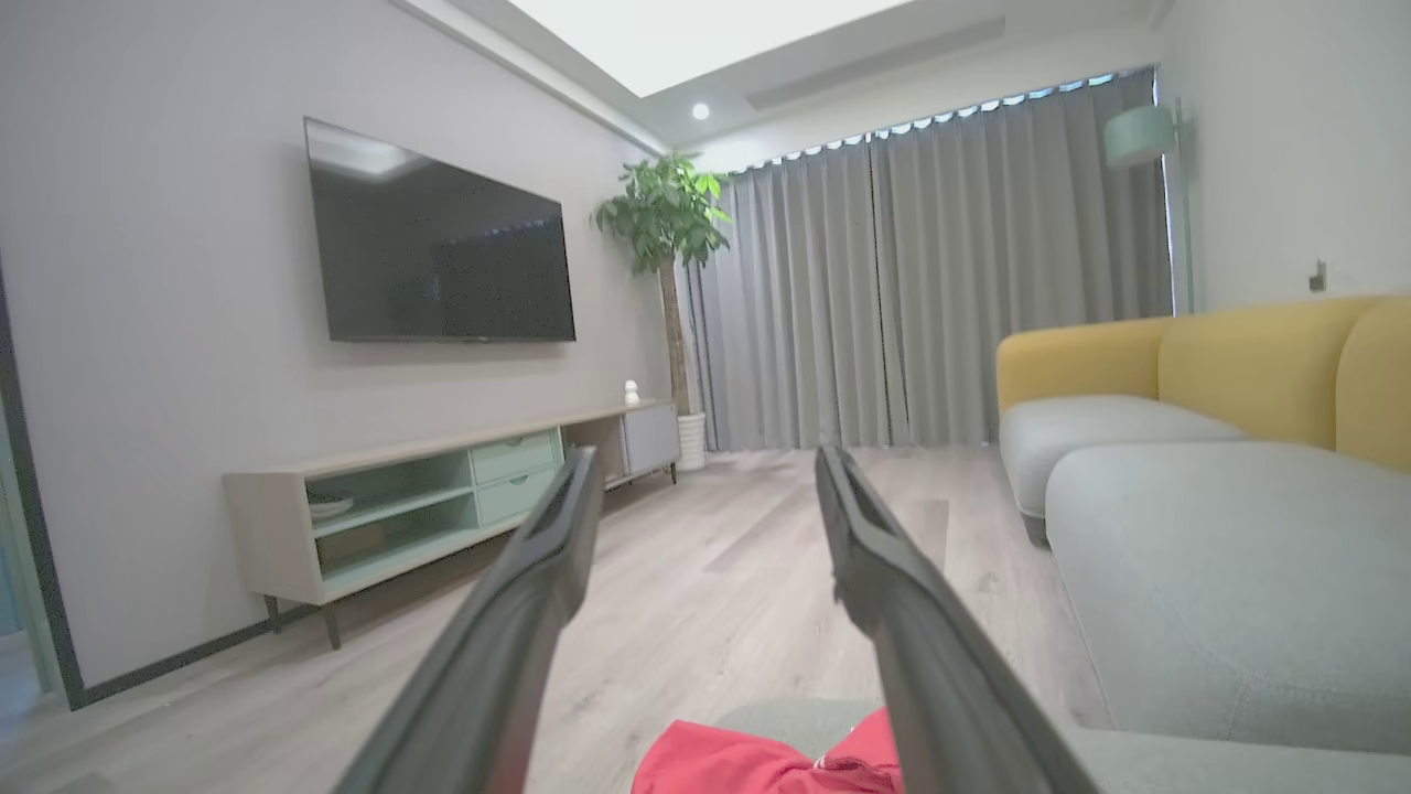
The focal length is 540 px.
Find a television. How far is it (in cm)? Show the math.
Pixel: (441, 259)
Opposite edges: (439, 341), (440, 162)
Span in the image = sqrt((440 - 439)^2 + (341 - 162)^2) = 179 px
Actual span ≈ 72.6 cm
Depth = focal length * actual span / span in the image = 540 * 72.6 / 179 = 219.0 cm
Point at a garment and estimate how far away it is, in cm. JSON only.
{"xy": [762, 763], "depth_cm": 33.5}
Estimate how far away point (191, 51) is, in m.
1.487
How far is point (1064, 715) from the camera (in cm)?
90.7
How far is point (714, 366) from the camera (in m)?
4.128
